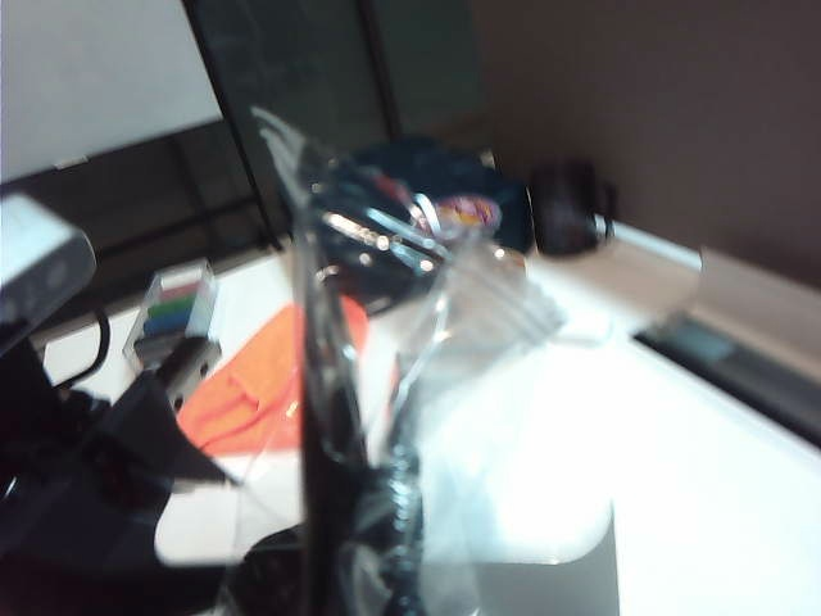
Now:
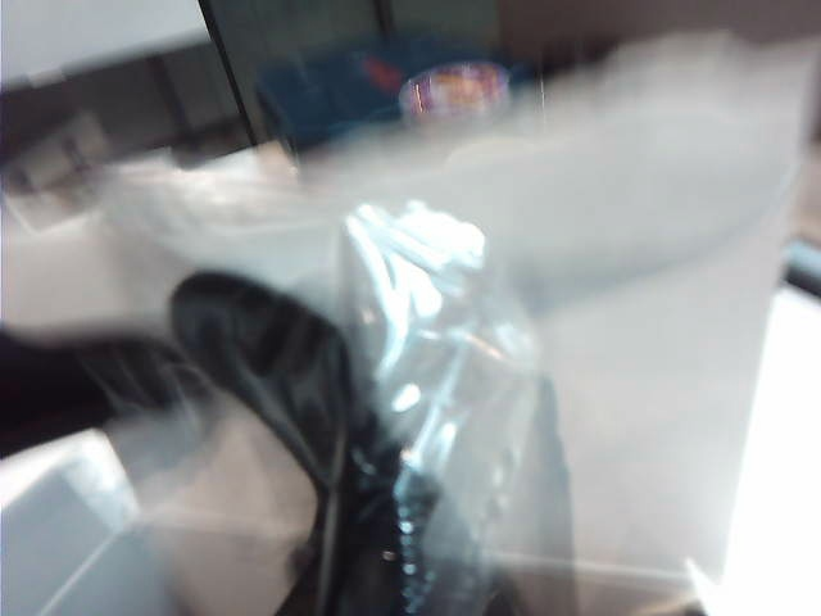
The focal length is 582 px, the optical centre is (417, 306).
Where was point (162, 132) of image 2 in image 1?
[179, 215]
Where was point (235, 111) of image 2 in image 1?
[247, 190]
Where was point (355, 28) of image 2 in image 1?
[360, 112]
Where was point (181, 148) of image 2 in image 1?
[196, 225]
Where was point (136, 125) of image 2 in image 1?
[154, 205]
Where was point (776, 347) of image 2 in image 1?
[726, 451]
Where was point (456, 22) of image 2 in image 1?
[453, 104]
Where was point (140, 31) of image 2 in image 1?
[160, 121]
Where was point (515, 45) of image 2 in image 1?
[506, 162]
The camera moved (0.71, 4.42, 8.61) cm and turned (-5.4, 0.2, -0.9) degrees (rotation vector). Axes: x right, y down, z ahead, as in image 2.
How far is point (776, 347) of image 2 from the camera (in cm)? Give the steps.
Match in image 1: (726, 451)
Lens distortion: small
With the camera's turn undone = (726, 451) rotated by (5.4, -0.2, 0.9) degrees = (716, 398)
Parallax in x = 716 − 776 = -60 px
Pixels from centre = 716 − 417 = 299 px
Depth = (focal length × move right − pixels from centre × move ahead) / parallax = (582 × 0.71 − 299 × 8.61) / (-60) = (413.22 − 2574.39) / (-60) = -2161.17 / (-60) = 36.0 cm
